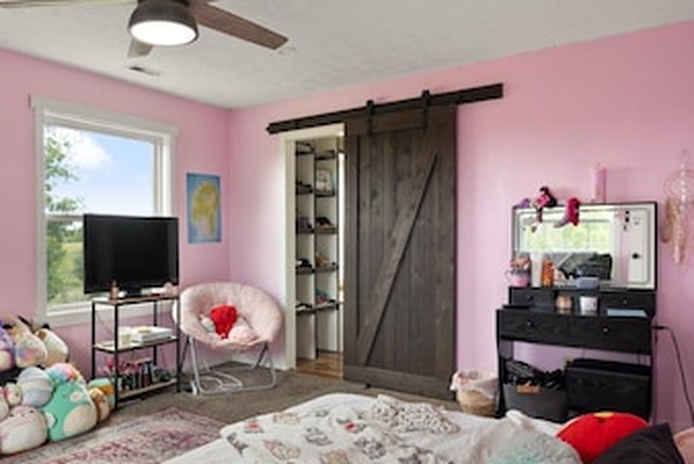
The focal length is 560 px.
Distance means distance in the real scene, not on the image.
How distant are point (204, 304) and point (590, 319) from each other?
3.12 m

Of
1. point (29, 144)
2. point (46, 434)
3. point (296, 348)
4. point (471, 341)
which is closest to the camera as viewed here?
point (46, 434)

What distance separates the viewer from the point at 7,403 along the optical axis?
10.3ft

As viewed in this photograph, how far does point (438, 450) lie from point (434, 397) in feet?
7.53

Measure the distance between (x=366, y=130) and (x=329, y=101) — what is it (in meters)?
0.49

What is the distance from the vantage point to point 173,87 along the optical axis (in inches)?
187

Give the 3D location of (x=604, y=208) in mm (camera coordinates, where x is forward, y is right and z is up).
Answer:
(4017, 1659, 160)

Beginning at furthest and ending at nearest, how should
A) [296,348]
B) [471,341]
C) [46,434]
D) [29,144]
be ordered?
1. [296,348]
2. [471,341]
3. [29,144]
4. [46,434]

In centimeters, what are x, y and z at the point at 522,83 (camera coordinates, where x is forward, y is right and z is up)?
(430, 123, 108)

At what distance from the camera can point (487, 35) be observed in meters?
3.87

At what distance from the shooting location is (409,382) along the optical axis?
4737 millimetres

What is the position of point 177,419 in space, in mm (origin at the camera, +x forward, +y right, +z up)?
(3797, -1196, -1308)

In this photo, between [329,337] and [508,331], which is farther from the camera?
[329,337]

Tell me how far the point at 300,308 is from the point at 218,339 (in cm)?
123

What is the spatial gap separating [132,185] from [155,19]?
2953mm

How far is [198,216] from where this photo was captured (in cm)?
534

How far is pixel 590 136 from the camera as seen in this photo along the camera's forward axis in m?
4.09

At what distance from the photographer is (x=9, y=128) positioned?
12.1ft

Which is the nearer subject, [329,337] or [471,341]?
[471,341]

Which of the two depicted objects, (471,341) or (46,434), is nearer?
(46,434)

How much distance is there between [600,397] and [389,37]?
260 cm

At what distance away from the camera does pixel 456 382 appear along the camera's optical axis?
426cm

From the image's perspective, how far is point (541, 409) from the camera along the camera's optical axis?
3775 mm
